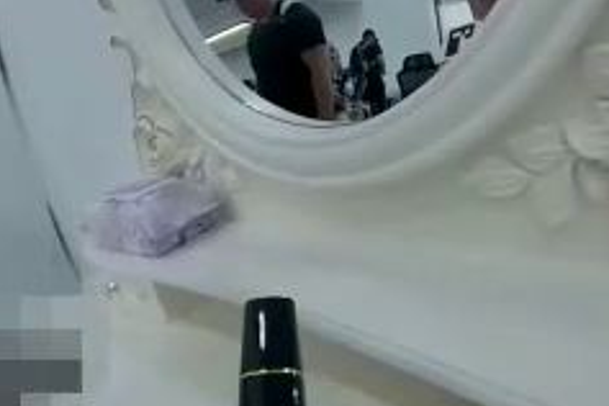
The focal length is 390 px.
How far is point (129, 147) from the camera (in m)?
0.577
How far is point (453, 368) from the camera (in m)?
0.170
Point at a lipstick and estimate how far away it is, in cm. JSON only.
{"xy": [271, 381], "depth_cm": 11.5}
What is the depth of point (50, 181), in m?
1.063
